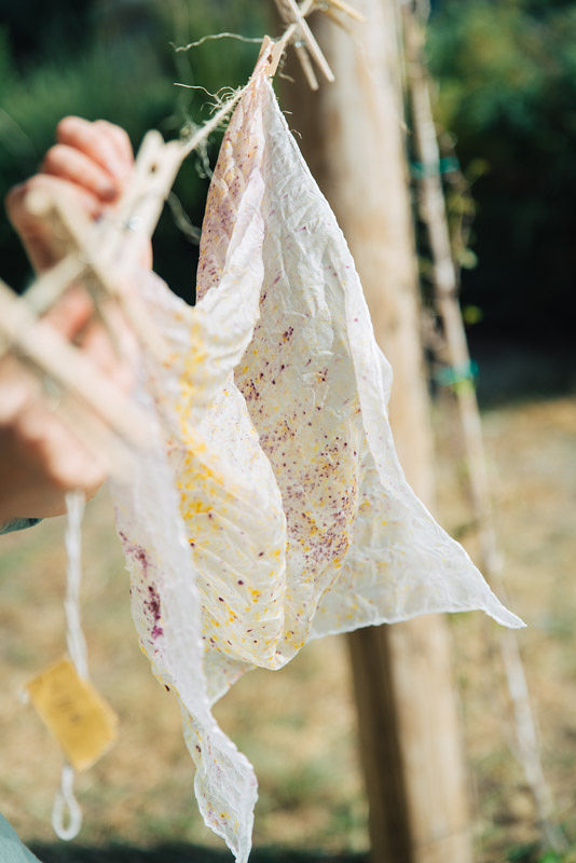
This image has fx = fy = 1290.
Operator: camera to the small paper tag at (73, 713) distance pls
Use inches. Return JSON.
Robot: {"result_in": 32.9}
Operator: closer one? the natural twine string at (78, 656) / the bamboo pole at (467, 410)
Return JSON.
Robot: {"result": "natural twine string"}
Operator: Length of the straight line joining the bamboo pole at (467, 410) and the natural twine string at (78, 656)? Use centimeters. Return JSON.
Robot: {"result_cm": 68.4}
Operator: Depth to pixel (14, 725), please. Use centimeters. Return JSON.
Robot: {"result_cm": 171.0}
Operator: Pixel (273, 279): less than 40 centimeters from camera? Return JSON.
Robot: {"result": false}
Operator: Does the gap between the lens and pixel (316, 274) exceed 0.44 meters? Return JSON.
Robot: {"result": true}
